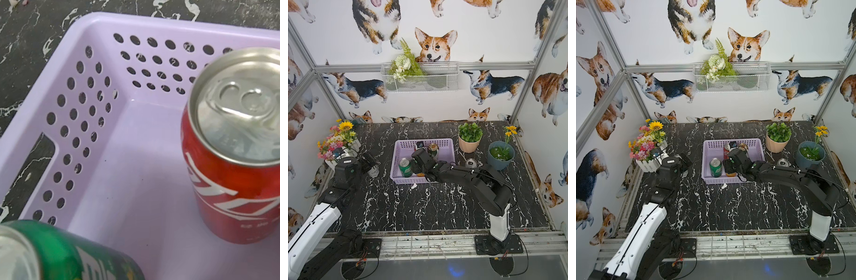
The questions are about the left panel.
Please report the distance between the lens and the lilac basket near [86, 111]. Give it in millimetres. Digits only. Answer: 232
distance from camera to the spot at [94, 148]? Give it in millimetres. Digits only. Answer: 246
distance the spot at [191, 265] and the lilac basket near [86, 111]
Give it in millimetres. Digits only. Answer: 144
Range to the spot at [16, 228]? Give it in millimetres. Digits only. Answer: 111
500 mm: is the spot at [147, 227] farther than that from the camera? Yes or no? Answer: No
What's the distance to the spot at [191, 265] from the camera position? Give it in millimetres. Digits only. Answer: 182
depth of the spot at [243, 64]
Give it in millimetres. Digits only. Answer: 115
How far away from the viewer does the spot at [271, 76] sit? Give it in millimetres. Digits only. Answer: 107
